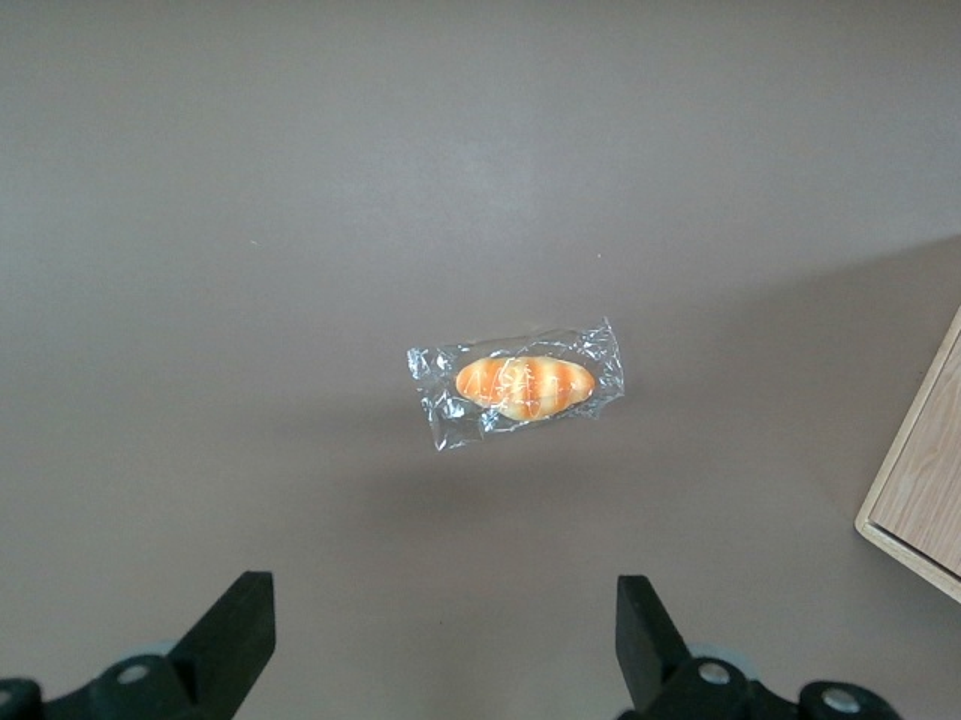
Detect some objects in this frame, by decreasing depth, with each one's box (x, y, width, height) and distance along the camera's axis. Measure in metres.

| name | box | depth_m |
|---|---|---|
| plastic wrapped bread | [408, 320, 215, 130] | 0.561 |
| light wooden box | [856, 310, 105, 292] | 0.537 |

